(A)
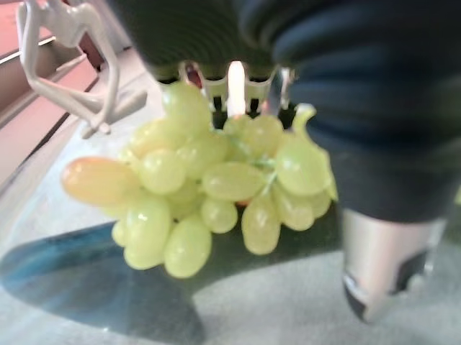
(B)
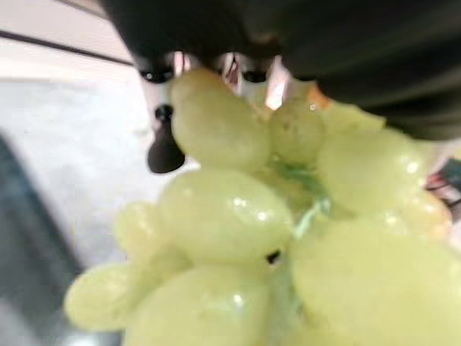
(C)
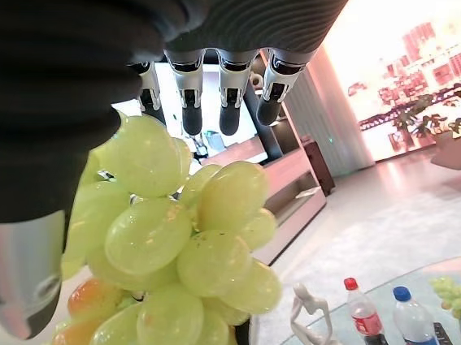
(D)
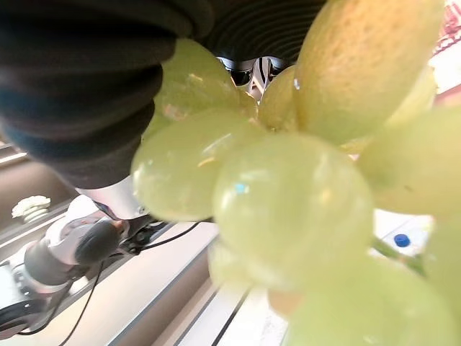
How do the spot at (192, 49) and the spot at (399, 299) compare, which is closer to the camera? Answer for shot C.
the spot at (192, 49)

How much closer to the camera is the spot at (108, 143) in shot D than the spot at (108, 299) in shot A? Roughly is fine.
0.08 meters

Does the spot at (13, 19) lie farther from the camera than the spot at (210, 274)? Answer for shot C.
nope

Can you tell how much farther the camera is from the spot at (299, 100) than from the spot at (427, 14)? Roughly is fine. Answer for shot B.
0.05 meters

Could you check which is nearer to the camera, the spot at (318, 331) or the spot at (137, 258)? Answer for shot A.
the spot at (318, 331)

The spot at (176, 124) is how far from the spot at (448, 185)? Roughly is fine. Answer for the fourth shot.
0.07 meters

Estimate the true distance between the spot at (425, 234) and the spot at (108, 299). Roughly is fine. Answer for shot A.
0.16 meters

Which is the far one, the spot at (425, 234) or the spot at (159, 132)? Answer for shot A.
the spot at (159, 132)

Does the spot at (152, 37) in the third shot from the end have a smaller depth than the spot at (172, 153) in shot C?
yep

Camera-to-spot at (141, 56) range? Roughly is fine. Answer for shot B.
0.08 meters

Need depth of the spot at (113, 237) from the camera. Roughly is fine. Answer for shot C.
0.09 meters

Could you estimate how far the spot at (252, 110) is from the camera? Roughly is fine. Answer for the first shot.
0.14 meters

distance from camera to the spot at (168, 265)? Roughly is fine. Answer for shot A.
0.13 meters

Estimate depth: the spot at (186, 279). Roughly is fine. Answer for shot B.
0.06 meters

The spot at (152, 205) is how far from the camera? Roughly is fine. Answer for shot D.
0.07 meters

